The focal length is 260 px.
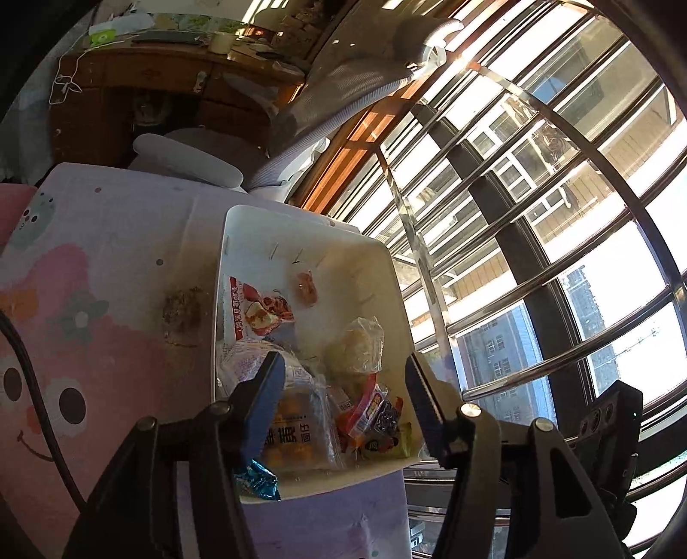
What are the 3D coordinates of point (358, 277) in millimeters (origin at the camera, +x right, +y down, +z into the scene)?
(28, -25, 447)

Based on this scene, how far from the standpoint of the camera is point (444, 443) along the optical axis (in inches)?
2.60

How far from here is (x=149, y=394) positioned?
0.215m

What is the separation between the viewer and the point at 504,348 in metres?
0.341

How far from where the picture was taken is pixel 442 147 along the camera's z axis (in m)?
0.507

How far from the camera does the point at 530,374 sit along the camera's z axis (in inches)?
11.11

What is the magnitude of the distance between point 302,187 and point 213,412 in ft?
3.164

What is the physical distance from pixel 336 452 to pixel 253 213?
293mm

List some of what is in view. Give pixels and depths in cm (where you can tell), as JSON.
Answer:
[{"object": "bun bag", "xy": [251, 363]}, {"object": "cloth", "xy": [86, 280]}, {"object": "red-and-white packet", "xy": [258, 308], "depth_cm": 28.0}, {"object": "blue foil packet", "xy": [256, 480], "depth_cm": 17.1}, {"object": "small orange sweet", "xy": [306, 289], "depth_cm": 37.3}]

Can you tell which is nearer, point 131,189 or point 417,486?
point 131,189

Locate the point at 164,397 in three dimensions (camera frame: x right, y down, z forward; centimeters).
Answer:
(-19.3, 11.5, 22.4)

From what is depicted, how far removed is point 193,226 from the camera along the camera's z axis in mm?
341

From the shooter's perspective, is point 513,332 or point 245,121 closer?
point 513,332

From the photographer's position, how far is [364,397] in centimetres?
26.9

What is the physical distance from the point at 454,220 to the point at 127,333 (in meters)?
0.554

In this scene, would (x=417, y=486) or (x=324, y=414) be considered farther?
(x=417, y=486)

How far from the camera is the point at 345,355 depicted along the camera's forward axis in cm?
30.0

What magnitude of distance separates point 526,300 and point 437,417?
34.5cm
